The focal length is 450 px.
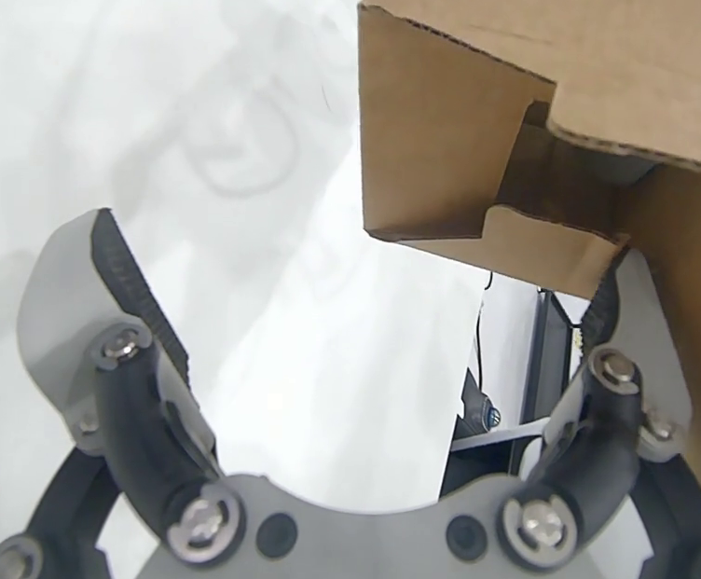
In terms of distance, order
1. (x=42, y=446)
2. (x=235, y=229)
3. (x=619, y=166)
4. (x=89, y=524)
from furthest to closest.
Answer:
(x=235, y=229) > (x=42, y=446) > (x=619, y=166) > (x=89, y=524)

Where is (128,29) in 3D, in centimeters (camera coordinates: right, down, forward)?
(-11.3, -13.0, 21.0)

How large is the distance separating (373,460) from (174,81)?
0.286 meters

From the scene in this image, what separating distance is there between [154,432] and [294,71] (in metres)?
0.284

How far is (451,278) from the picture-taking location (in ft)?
1.511

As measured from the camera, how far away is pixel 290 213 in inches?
11.50

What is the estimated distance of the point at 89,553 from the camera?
7.9cm

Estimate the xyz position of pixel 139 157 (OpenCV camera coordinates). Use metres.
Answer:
(-0.104, -0.065, 0.216)

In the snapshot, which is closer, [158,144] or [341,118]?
[158,144]

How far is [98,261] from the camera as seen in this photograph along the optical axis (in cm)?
9.0

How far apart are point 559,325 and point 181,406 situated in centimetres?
245.0

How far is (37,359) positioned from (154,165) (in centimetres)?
16.8

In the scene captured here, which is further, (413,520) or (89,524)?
(89,524)

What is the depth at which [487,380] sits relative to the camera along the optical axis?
1809mm

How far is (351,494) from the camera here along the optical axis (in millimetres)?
327

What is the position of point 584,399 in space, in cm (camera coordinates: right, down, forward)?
(4.3, 2.0, 8.3)

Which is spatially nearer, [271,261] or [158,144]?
[158,144]

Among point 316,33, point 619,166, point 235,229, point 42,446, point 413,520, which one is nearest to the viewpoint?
point 413,520

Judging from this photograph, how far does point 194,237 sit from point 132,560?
149 millimetres

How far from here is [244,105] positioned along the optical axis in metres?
0.264

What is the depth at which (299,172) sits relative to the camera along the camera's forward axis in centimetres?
30.0

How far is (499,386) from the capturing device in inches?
73.98

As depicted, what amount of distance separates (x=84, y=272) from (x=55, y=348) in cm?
1.5
